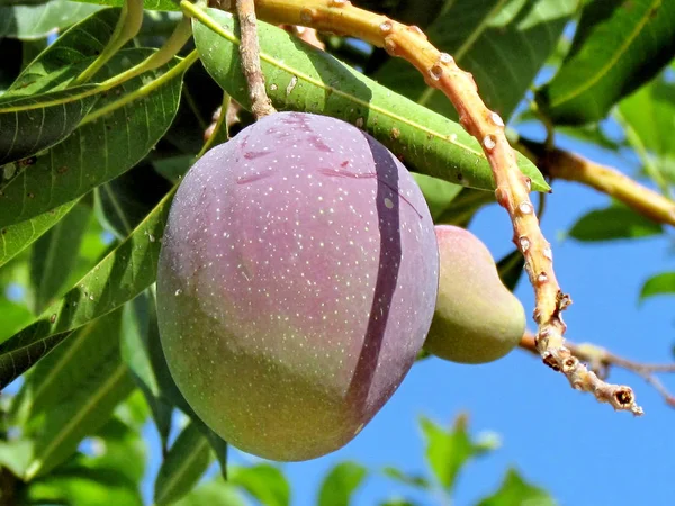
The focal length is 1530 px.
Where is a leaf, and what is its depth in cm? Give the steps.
Position in the image: (349, 100)
Edge pixels: (194, 29), (548, 188)
Size in pixels = √((548 - 194)² + (188 - 29)²) = 388 px
Real size ≈ 13.2 cm
Depth = focal length × real size / size in pixels = 1530 × 13.2 / 388 = 52.1 cm
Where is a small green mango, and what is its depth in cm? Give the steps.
Position in the image: (471, 303)
Edge pixels: (457, 227), (483, 362)
Size in pixels = √((483 - 457)² + (362 - 227)²) = 137 px
Real size ≈ 5.3 cm
Depth = focal length × real size / size in pixels = 1530 × 5.3 / 137 = 59.2 cm
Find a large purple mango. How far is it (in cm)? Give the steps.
Position in the image: (296, 285)
Edge pixels: (269, 457), (320, 116)
Size in pixels = √((320 - 269)² + (457 - 116)²) = 345 px
Real size ≈ 10.4 cm
Depth = focal length × real size / size in pixels = 1530 × 10.4 / 345 = 46.1 cm
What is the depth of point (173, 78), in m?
0.571
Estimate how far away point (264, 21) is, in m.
0.530
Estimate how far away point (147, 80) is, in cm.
57.8
